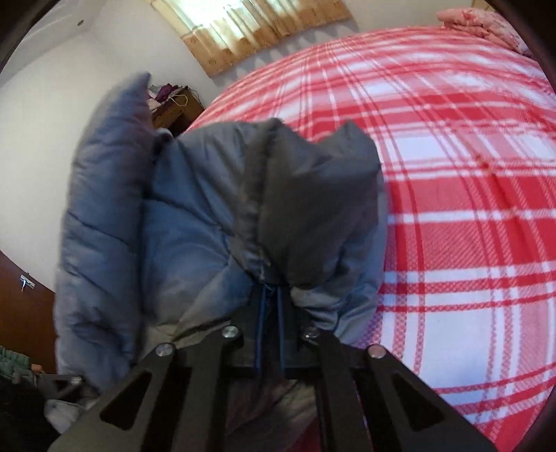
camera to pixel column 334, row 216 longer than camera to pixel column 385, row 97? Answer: Nope
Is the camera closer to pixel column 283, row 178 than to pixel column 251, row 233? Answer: Yep
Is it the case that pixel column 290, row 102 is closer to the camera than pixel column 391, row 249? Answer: Nope
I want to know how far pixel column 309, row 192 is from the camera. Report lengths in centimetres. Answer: Around 7.8 cm.
